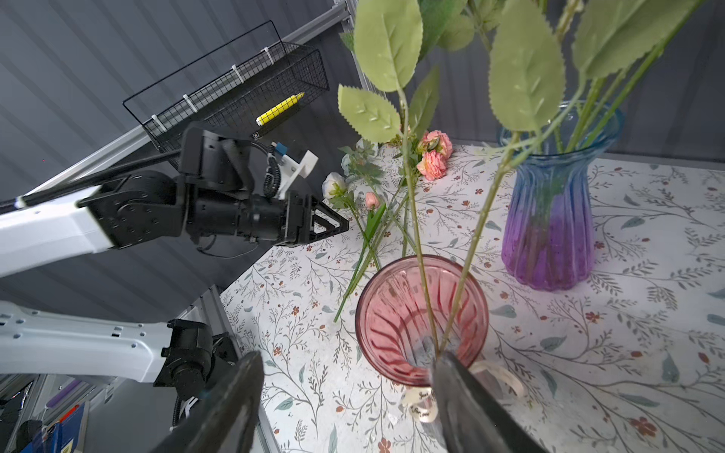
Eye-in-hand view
<question>If the blue-to-purple vase at [547, 253] were pushed a little toward the left edge of the frame, would it get farther from the centre? Format: JSON</question>
<answer>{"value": "no"}</answer>
<question>Passing an item from the spot of the blue-to-purple vase at [547, 253] to the spot of the pink vase at [391, 315], which image direction does it move: right or left? Format: JSON</question>
<answer>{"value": "left"}</answer>
